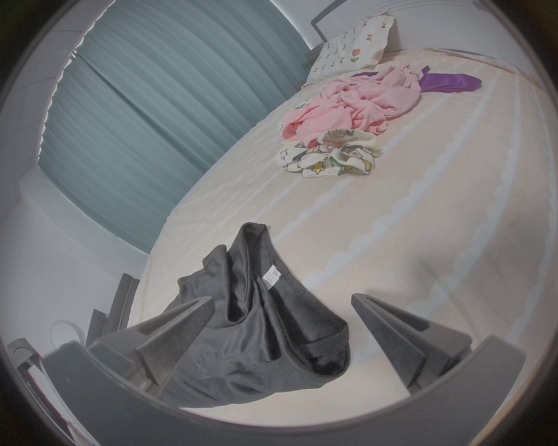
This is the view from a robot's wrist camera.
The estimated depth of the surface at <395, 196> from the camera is 131 mm.
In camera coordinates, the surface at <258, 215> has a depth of 263 mm.
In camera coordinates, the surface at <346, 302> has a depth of 111 mm.
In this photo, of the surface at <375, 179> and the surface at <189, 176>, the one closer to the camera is the surface at <375, 179>.
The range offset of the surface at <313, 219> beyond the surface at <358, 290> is 74 mm.
